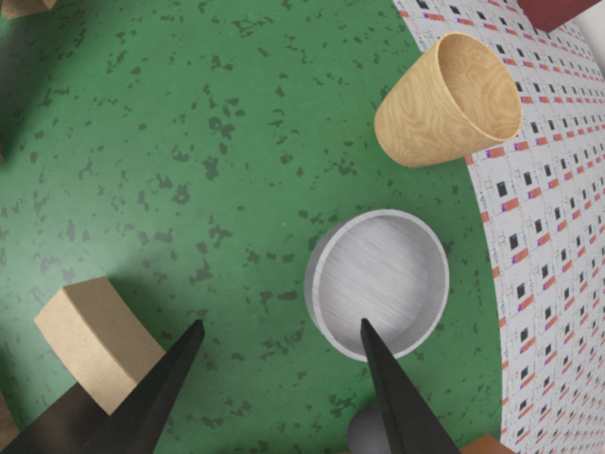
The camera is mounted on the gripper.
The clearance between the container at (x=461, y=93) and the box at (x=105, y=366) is 17.7 centimeters.
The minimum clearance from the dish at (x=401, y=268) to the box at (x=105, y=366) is 8.5 centimeters.
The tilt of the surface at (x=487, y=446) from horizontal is 90 degrees.
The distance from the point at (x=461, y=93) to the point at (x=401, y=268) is 11.9 centimeters.
